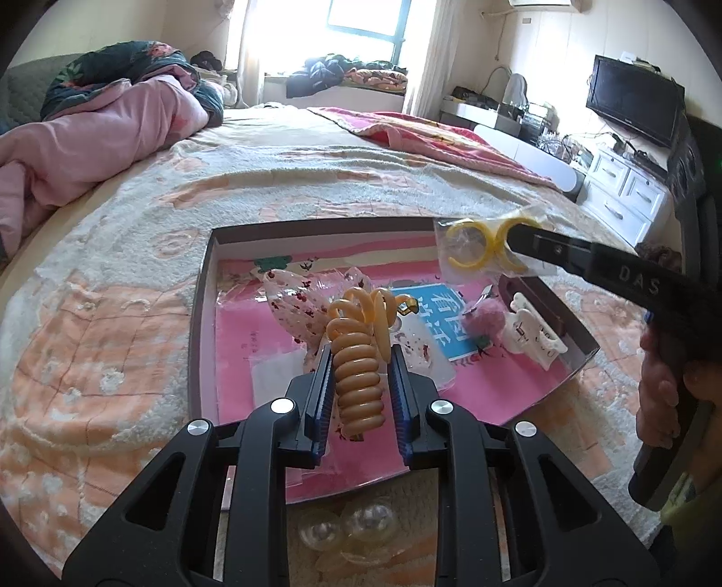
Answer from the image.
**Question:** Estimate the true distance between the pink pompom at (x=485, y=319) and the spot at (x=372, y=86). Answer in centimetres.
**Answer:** It's about 282.1cm.

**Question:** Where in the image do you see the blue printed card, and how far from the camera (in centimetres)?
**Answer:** (x=445, y=311), 23.7cm

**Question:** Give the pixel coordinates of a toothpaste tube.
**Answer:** I can't spot any toothpaste tube.

